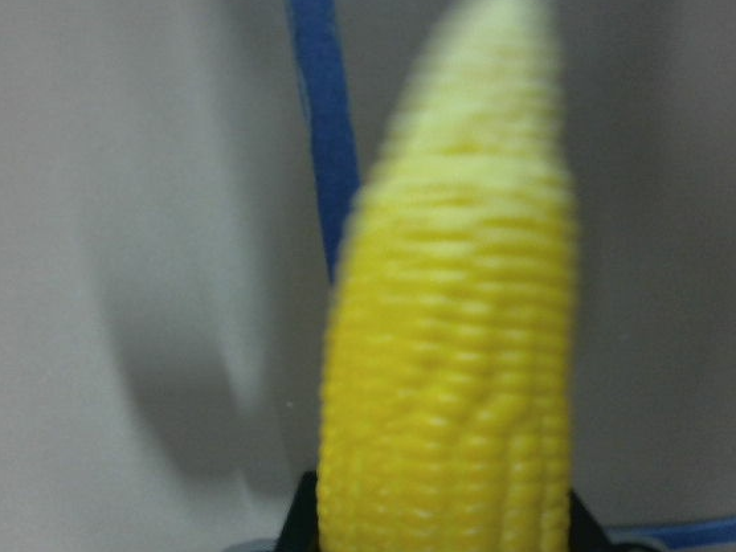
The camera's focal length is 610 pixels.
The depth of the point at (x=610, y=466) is 151 millimeters.
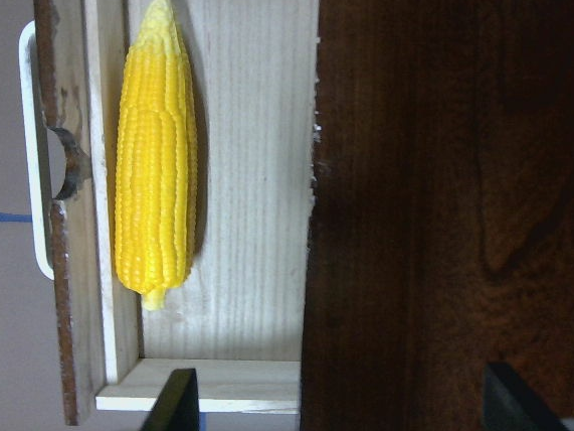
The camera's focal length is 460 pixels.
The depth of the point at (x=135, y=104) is 266 millimeters.
